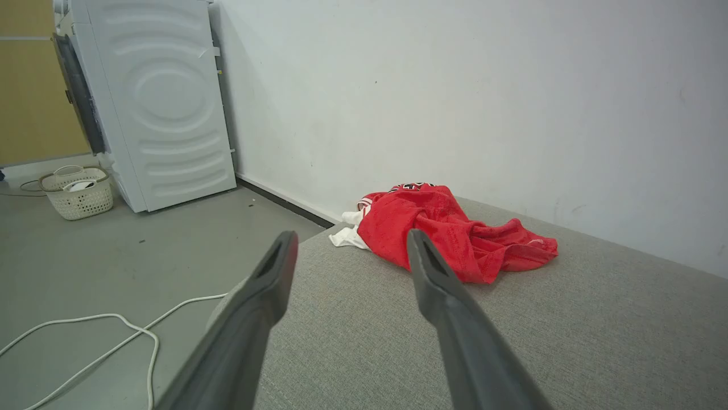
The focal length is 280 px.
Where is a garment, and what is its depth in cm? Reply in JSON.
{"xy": [468, 252], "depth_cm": 30.4}
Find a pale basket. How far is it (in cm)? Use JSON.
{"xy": [79, 204], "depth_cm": 121.0}
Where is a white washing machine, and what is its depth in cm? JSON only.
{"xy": [135, 49], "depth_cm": 106.6}
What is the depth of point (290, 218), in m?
1.334
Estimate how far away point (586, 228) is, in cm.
58.7
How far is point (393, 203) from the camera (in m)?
0.391
